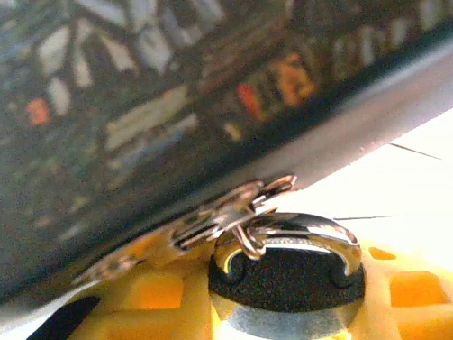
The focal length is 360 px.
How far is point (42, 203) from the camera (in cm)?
6.1
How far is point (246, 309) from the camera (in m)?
0.070
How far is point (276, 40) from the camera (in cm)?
5.9
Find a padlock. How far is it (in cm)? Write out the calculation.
Position in the image: (286, 274)
Edges: (209, 276), (364, 276)
Span in pixels = 364 - 209 = 155 px
True span ≈ 3.1 cm
Depth = focal length · true span / span in pixels = 360 · 3.1 / 155 = 7.2 cm
